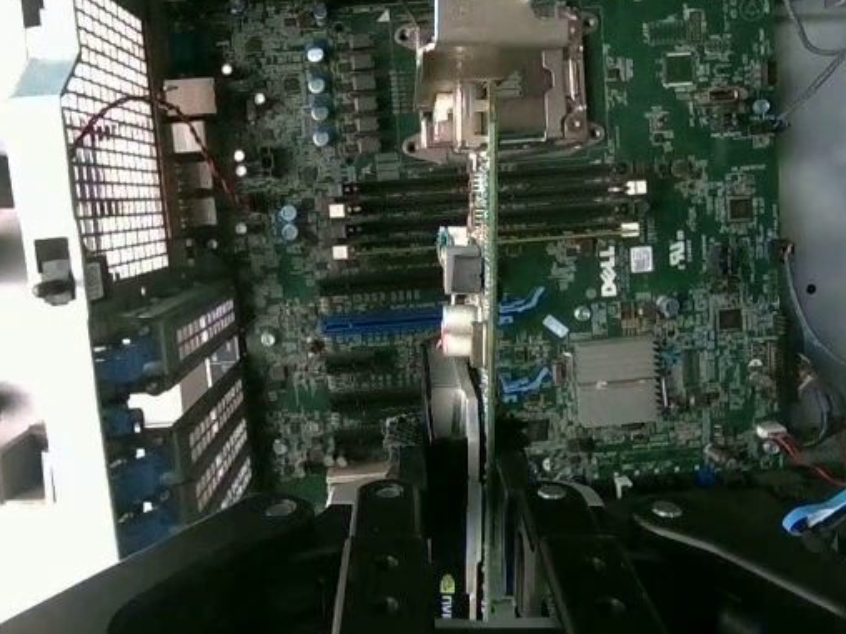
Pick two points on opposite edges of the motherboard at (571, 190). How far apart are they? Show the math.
Actual size ≈ 28.9 cm
Endpoints: (220, 215), (777, 176)
Size in pixels = √((777 - 220)² + (215 - 176)²) = 558 px
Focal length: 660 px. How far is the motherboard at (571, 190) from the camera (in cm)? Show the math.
Depth = focal length × actual size / size in pixels = 660 × 28.9 / 558 = 34.2 cm
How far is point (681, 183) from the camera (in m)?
0.340
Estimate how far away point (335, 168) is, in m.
0.335
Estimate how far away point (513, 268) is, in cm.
34.1
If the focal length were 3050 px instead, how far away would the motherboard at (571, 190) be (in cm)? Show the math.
Depth = focal length × actual size / size in pixels = 3050 × 28.9 / 558 = 158.0 cm
